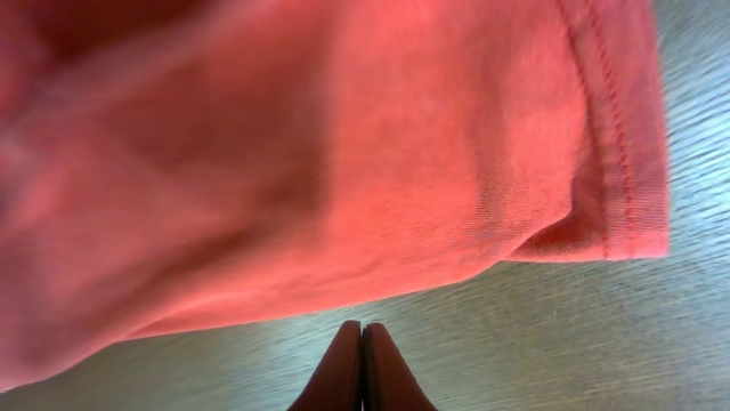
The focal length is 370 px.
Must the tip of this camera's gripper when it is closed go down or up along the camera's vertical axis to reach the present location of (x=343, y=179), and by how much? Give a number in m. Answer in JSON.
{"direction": "up", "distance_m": 0.044}

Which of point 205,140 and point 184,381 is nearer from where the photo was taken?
point 205,140

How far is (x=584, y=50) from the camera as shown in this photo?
0.332 feet

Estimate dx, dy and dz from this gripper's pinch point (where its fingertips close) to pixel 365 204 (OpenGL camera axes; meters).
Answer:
(0.002, 0.035, -0.047)

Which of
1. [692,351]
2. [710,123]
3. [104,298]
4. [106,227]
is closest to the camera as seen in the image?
[710,123]

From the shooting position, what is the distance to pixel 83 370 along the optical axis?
0.27m

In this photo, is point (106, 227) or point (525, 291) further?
point (106, 227)

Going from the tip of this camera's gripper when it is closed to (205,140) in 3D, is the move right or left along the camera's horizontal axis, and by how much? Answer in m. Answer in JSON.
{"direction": "left", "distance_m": 0.063}

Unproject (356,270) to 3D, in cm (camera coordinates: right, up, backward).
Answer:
(-0.2, -2.7, -15.3)

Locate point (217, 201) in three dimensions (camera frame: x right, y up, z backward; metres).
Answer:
(-0.062, 0.001, -0.158)

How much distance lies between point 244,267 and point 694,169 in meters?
0.17

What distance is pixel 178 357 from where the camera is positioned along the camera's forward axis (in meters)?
0.23

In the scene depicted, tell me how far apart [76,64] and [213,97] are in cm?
6.2

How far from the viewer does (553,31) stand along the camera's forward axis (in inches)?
4.01

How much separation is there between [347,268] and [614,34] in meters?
0.12

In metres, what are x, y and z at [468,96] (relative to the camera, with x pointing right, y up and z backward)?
(0.033, 0.034, -0.116)

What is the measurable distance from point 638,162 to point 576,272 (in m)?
0.05

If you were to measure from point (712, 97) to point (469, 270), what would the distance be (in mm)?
88

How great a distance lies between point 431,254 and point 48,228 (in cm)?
21.0

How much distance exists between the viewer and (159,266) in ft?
0.62

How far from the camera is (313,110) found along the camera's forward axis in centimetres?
13.3

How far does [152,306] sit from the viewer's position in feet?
0.68

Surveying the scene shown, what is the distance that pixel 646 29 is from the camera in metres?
0.10

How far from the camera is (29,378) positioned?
0.29 m

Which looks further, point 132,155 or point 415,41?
point 132,155

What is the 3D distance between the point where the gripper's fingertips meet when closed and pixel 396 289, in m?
0.06

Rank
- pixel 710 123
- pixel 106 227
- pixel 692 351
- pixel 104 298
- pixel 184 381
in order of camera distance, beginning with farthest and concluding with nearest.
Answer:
pixel 184 381, pixel 104 298, pixel 106 227, pixel 692 351, pixel 710 123
